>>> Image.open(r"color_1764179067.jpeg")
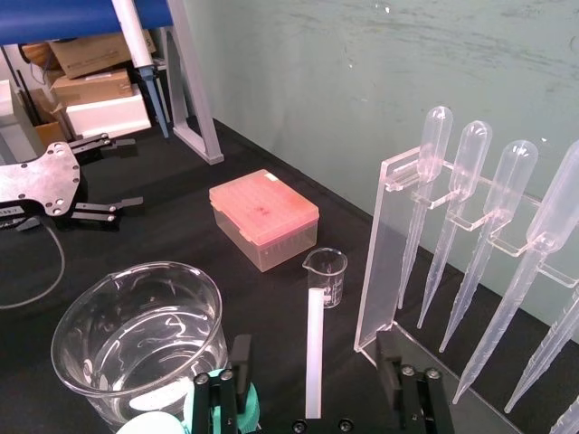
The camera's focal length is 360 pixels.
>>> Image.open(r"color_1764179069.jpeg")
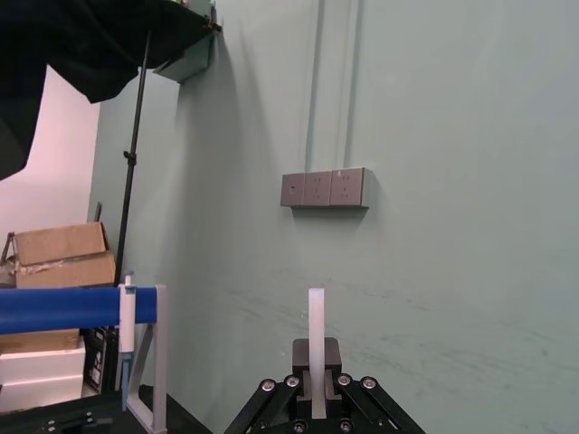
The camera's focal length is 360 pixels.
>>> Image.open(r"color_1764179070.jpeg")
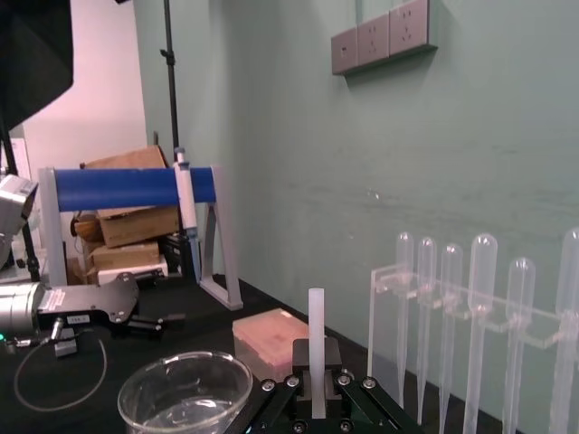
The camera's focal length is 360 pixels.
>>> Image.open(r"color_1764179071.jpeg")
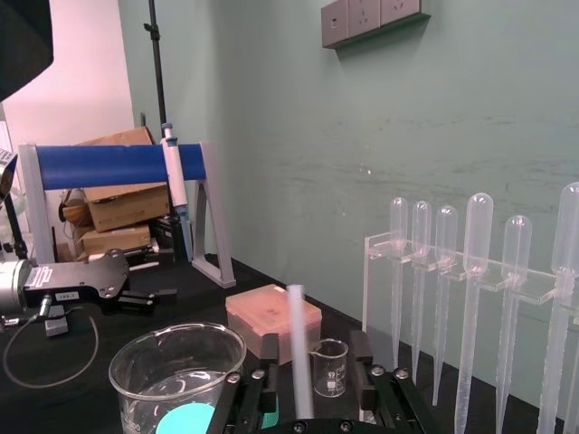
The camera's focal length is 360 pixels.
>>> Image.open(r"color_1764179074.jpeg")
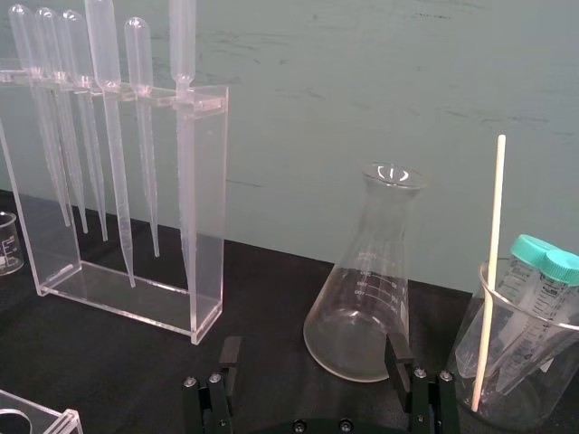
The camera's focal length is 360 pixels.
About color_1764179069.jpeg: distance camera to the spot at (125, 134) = 206.6 centimetres
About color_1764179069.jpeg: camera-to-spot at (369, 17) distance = 85.1 centimetres
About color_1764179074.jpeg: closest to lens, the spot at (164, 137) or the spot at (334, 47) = the spot at (334, 47)
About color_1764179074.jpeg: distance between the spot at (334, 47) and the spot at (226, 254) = 37.1 centimetres
